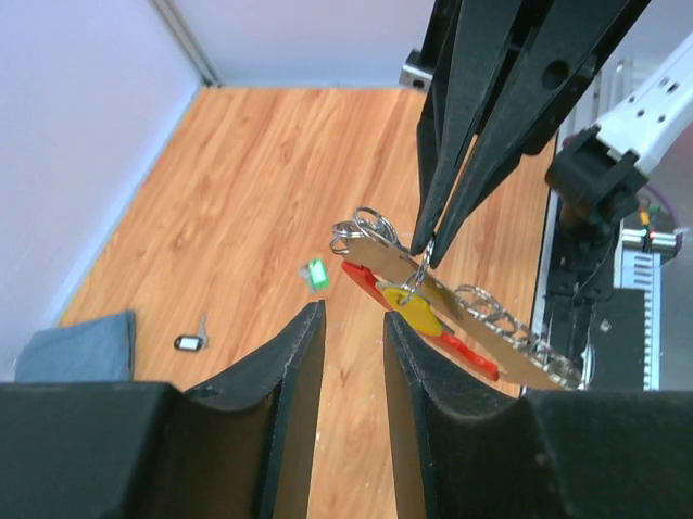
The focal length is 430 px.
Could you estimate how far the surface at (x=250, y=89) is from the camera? around 869 mm
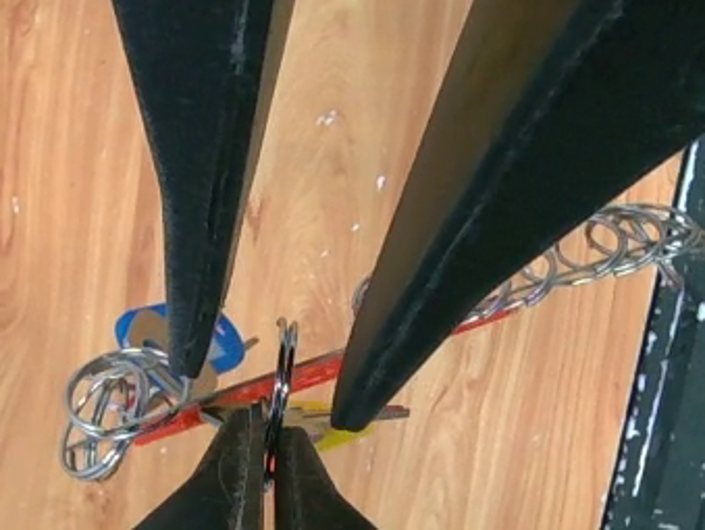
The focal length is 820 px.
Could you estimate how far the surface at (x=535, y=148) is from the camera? around 80 mm
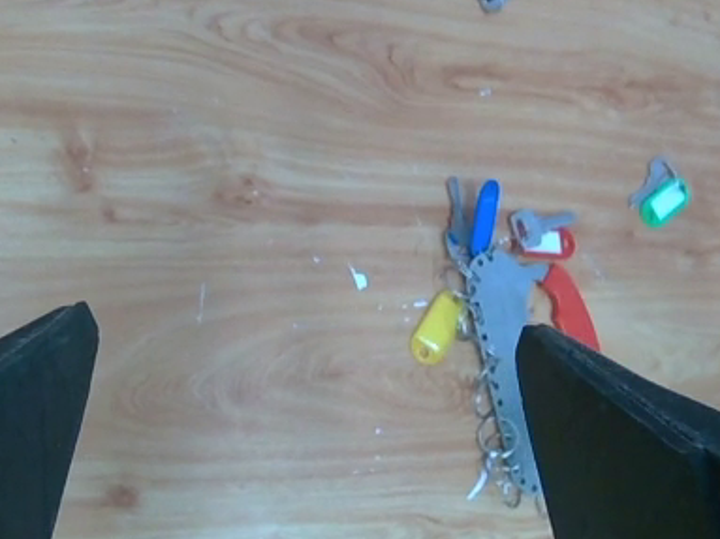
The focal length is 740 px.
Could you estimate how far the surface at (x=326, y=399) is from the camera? around 410 mm
